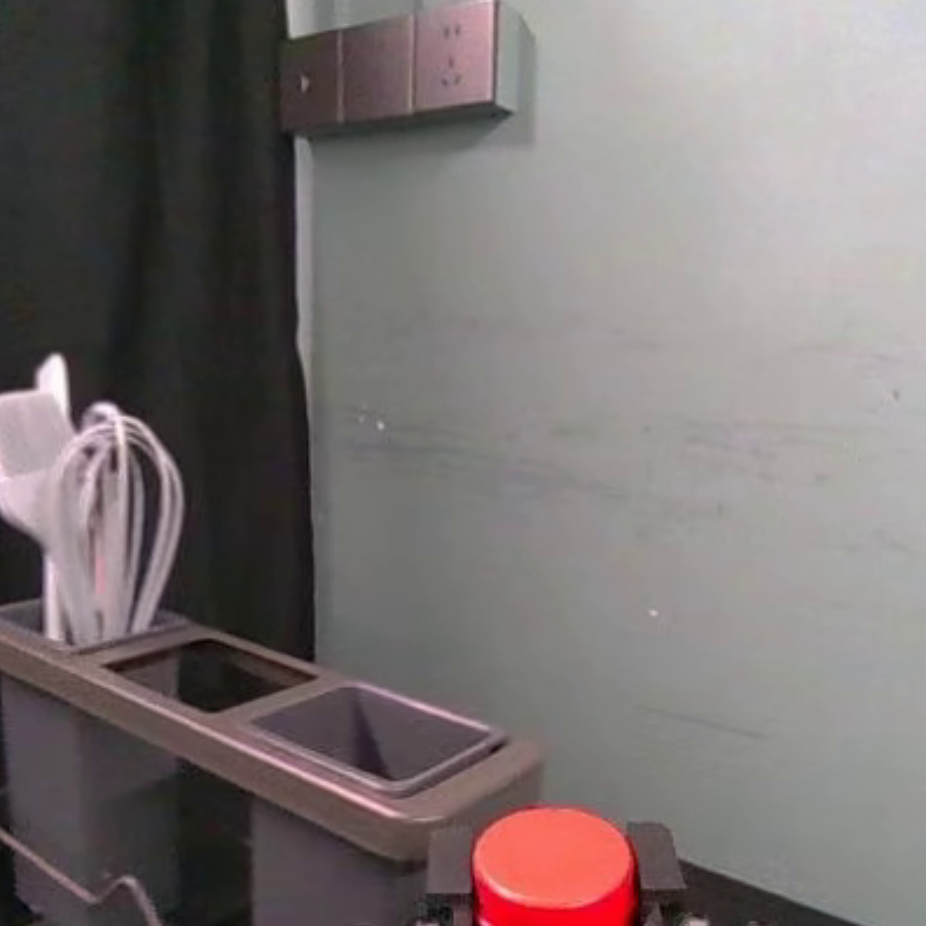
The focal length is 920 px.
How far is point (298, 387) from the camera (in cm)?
96.8
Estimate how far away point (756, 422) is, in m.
0.733
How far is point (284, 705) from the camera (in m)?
0.279
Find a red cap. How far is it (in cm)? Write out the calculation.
Pixel: (553, 868)
Endpoints: (478, 909), (634, 909)
Size in pixels = 634 − 478 = 156 px
Real size ≈ 2.4 cm
Depth = focal length × real size / size in pixels = 920 × 2.4 / 156 = 14.2 cm
